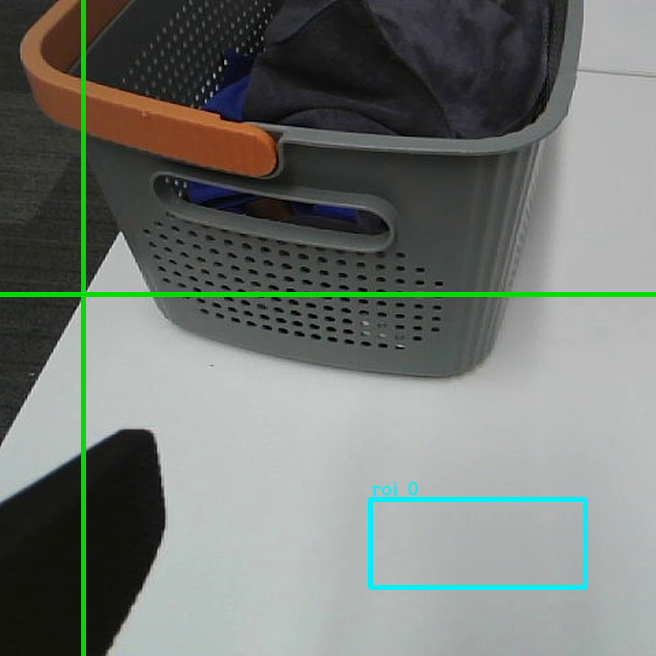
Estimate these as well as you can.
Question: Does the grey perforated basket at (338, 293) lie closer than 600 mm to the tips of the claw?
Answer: Yes.

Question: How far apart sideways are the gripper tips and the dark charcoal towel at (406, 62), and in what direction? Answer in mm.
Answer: 10 left

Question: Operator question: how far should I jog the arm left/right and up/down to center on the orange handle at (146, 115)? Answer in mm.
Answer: 117 left and 43 up

